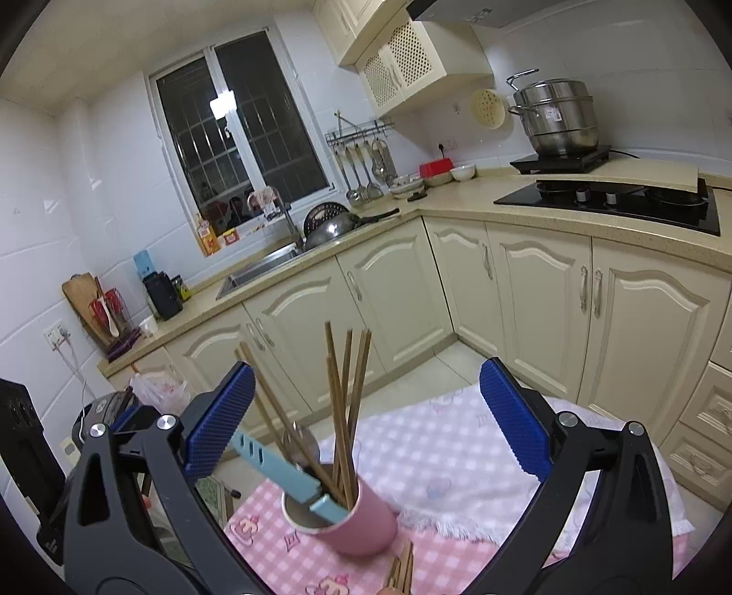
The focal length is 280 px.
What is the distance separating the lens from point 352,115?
1.556 metres

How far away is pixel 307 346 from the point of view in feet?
3.928

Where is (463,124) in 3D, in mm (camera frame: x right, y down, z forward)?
(545, -907, 1393)

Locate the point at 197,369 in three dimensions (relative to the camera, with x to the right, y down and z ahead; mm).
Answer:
(-753, 386, 1032)

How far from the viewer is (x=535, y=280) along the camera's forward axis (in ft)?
2.546

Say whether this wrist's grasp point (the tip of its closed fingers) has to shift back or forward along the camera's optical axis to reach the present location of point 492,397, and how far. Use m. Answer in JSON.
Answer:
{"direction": "back", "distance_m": 0.030}

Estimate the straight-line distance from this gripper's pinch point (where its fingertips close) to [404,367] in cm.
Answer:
137.4

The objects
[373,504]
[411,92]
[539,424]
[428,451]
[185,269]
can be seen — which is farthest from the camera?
[185,269]

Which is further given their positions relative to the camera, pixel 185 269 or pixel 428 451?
pixel 185 269

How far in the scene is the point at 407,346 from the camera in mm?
1403

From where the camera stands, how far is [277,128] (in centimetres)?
150.9

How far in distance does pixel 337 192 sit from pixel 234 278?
0.815 m

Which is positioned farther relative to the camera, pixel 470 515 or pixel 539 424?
pixel 470 515

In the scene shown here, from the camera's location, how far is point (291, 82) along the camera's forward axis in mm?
1419

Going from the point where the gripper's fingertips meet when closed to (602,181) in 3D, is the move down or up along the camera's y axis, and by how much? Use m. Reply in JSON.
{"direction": "up", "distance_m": 0.297}

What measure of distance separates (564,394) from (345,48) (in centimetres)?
202.1

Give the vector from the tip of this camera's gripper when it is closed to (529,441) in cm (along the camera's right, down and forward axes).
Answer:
(4.8, 1.3, -6.3)

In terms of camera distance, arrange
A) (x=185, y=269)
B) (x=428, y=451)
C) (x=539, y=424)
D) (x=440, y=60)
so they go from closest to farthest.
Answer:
(x=539, y=424), (x=428, y=451), (x=440, y=60), (x=185, y=269)

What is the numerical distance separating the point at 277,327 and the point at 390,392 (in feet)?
2.166

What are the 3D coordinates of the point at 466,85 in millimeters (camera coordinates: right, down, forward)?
(515, -1031, 1164)

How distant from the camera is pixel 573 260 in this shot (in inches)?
23.73

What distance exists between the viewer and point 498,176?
1337mm

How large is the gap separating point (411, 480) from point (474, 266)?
35.69 inches

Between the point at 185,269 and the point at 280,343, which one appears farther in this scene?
the point at 185,269

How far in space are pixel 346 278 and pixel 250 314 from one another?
1.406 feet

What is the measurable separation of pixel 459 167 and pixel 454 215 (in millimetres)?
699

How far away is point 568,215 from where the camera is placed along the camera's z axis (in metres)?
0.578
